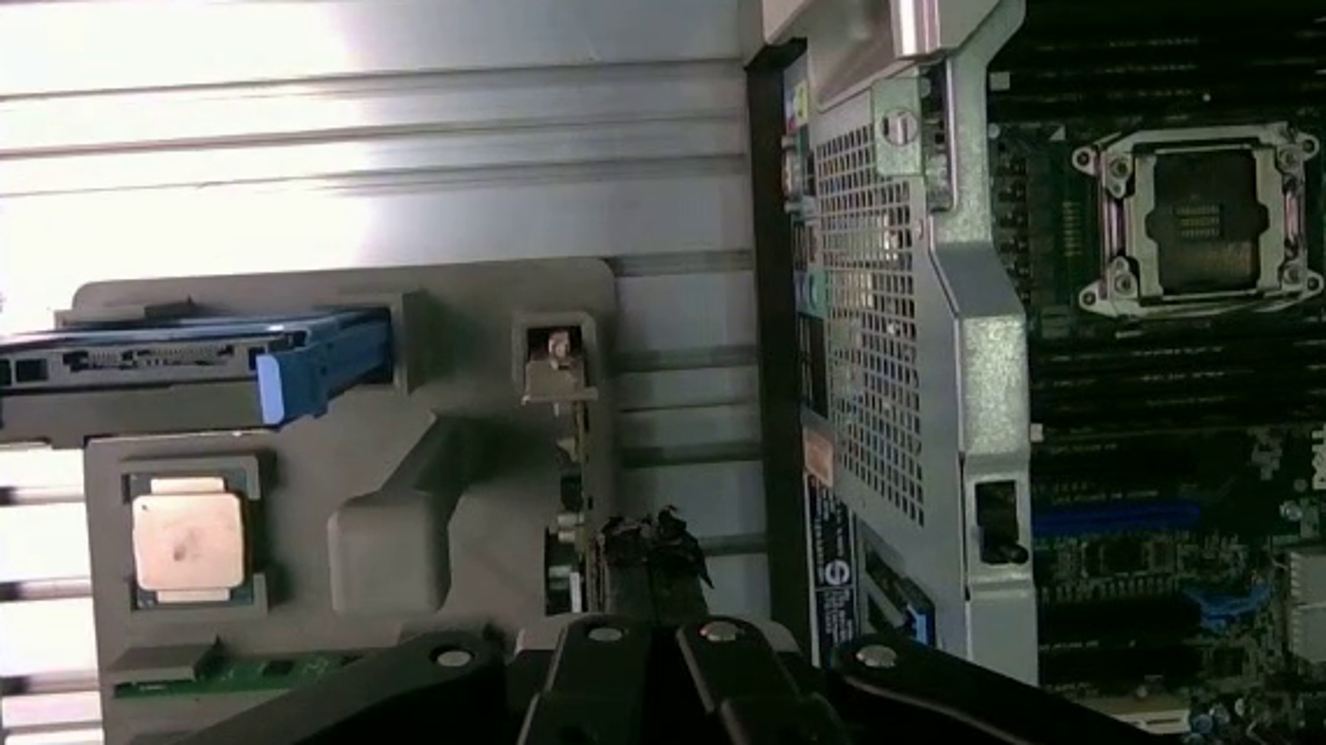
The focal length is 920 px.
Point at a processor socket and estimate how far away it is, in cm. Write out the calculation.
Location: (1201, 203)
Edges: (1102, 226), (1304, 216)
Size in the image = sqrt((1304 - 1102)^2 + (226 - 216)^2) = 202 px
True size: about 8.3 cm
Distance from the camera = focal length * true size / size in the image = 920 * 8.3 / 202 = 37.8 cm
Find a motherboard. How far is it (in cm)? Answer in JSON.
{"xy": [1171, 140], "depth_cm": 36.2}
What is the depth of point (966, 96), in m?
0.225
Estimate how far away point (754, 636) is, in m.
0.111
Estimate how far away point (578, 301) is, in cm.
37.3
